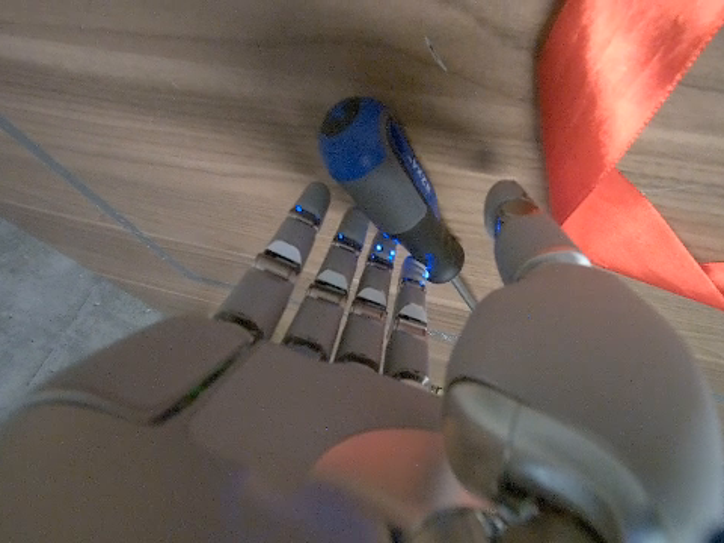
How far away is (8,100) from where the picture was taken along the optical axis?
200mm

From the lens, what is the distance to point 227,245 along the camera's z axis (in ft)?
0.85

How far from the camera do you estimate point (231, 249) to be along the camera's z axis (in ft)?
0.87

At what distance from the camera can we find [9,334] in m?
0.52

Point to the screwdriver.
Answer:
[389, 184]

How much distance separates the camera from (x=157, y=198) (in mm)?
235
